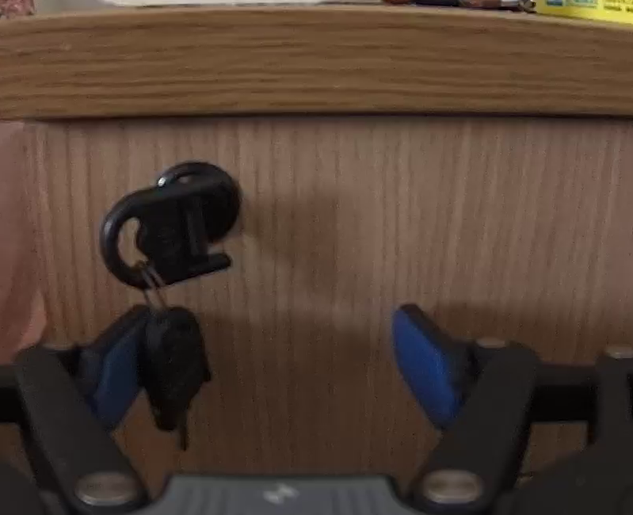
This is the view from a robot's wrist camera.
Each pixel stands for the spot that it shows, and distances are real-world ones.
1. how far apart pixel <265, 352> and pixel <611, 153>
Tell me briefly.
Somewhere around 118 millimeters.
2. distance from camera to pixel <451, 112>? Tell me briefly.
It's 142 millimeters away.
3. how far away is pixel <469, 387> from pixel <467, 165>
Tell me briefly.
I'd say 72 millimeters.
4. Which object, pixel <101, 438> or pixel <329, 80>, has more distance to the camera? Tell me briefly.
The farther one is pixel <329, 80>.
5. Could you work out the distance between pixel <329, 80> and pixel <101, 438>? Tell me briefly.
Best guess: 94 millimeters.
6. depth from camera for pixel <611, 153>
Tell me briefly.
About 158 millimeters.
